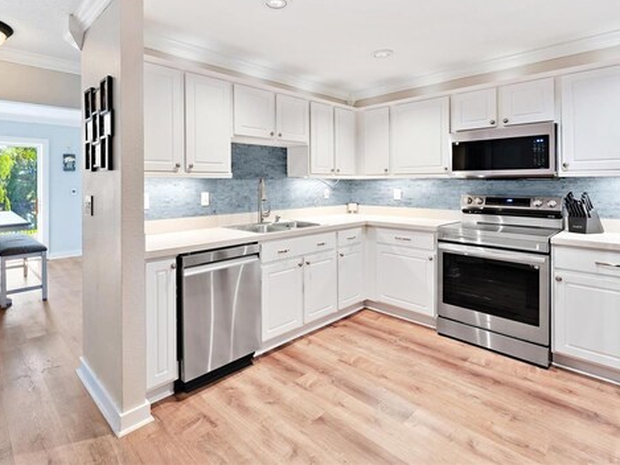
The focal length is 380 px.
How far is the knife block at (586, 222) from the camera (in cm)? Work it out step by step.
Endpoints: (567, 221), (601, 221)
Real size ≈ 25.0 cm
Size in the image = 601 - 567 = 34 px
Distance from the camera = focal length × real size / size in the image = 380 × 25.0 / 34 = 279.4 cm
